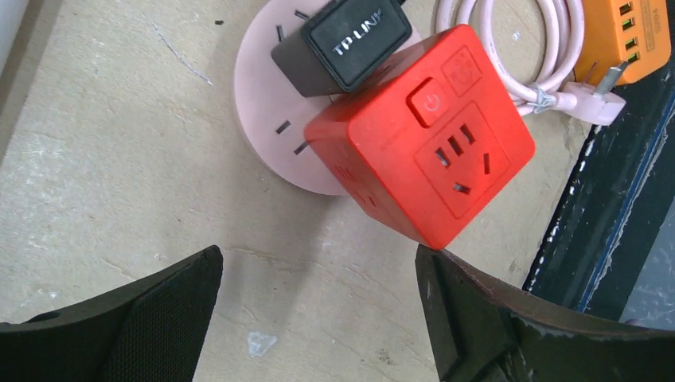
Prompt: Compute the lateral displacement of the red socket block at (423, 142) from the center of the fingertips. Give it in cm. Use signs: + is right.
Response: 3.5

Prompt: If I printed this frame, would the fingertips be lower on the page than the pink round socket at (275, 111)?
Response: yes

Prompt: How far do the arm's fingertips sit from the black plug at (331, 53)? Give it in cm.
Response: 7.9

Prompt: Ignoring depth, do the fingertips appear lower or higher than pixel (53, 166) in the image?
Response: lower

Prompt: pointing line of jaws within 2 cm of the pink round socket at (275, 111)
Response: no

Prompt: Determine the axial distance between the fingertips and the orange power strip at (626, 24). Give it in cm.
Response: 14.3

